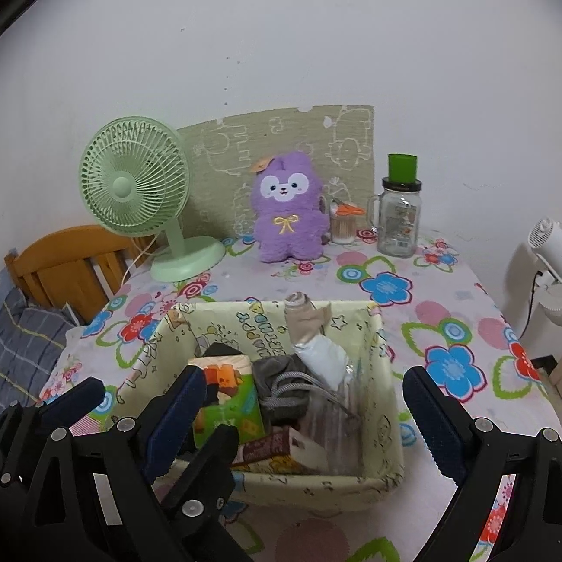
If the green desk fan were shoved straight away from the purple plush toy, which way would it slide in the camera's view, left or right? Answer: left
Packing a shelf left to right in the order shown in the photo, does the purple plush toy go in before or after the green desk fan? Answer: after
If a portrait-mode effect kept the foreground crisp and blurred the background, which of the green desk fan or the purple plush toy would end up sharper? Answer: the green desk fan
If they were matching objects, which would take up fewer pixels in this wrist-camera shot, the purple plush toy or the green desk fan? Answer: the purple plush toy
